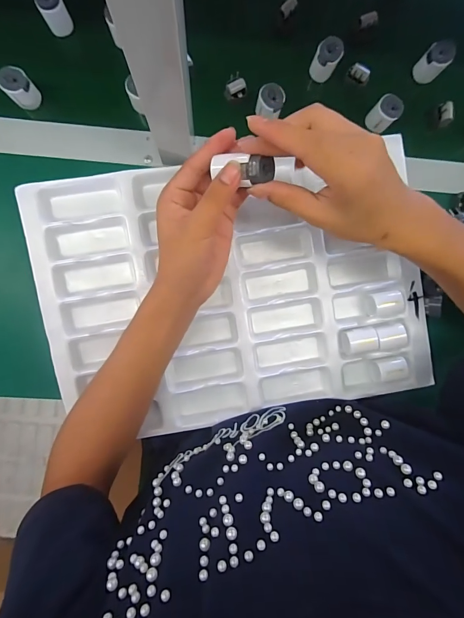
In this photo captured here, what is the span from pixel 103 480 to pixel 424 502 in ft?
0.98

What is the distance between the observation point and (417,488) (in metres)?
0.25

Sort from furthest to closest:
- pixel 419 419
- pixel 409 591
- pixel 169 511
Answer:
1. pixel 419 419
2. pixel 169 511
3. pixel 409 591

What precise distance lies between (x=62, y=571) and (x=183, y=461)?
0.13m

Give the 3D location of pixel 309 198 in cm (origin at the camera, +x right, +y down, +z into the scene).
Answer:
(6.5, -9.3, 28.1)

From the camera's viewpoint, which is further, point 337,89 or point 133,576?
point 337,89

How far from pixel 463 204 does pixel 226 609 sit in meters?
0.49

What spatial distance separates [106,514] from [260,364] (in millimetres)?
228

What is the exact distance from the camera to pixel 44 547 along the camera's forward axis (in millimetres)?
270

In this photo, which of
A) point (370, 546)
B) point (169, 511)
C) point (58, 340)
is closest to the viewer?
point (370, 546)

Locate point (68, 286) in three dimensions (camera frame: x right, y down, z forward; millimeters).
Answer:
(-197, -27, 402)

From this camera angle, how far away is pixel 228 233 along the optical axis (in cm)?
34.1

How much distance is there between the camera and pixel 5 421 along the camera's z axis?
899 mm

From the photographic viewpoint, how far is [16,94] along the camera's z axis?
38.6 cm

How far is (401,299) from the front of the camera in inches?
16.49

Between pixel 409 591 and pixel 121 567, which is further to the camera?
pixel 121 567

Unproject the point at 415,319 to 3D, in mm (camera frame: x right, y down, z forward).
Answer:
(233, 13, 426)

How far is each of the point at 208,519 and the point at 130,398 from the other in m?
0.14

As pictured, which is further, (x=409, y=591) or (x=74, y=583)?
(x=74, y=583)

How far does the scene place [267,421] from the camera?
0.37 metres

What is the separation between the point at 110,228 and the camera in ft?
1.33

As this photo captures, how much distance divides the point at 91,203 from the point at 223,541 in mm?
372

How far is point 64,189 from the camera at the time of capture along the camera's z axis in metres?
0.40
